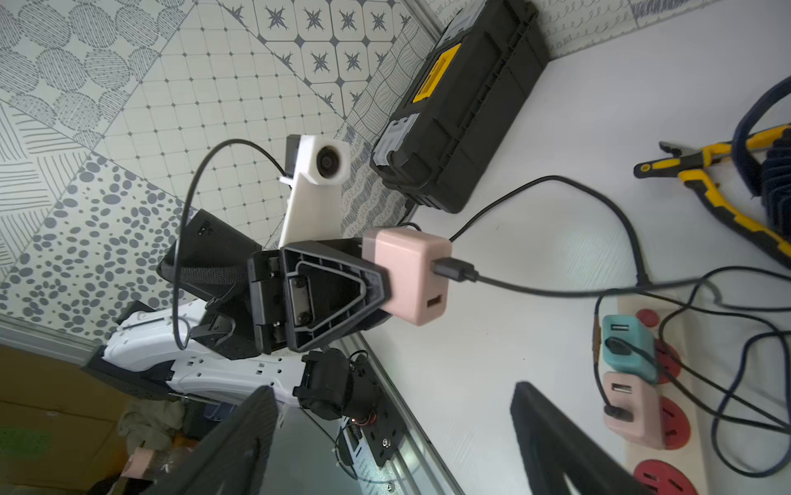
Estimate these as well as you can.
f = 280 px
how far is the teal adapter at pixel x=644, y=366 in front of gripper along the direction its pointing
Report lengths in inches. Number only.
3.7
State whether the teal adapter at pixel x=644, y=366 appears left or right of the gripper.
right
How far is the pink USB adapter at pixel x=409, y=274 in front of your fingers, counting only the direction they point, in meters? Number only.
0.047
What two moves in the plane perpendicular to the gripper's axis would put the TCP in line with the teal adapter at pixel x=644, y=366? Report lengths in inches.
7.9 to the right, 3.7 down
